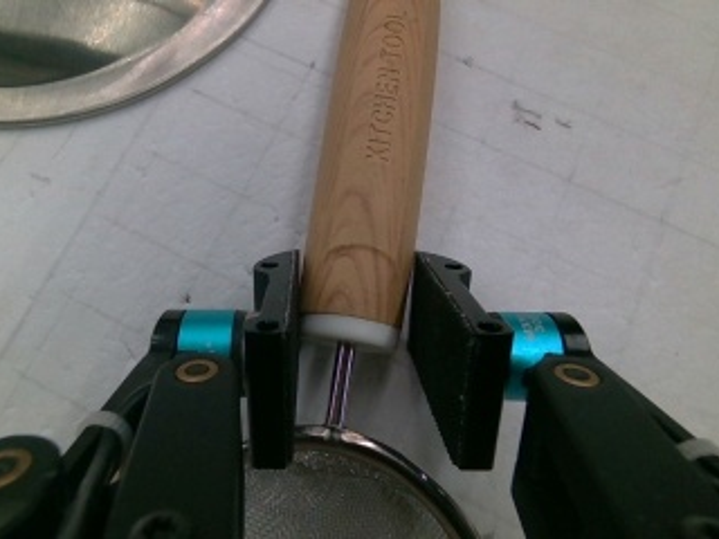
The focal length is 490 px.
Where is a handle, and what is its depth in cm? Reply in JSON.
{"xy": [360, 241], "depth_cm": 9.3}
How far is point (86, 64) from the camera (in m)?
0.121
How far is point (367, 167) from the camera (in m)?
0.098
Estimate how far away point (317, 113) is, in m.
0.123
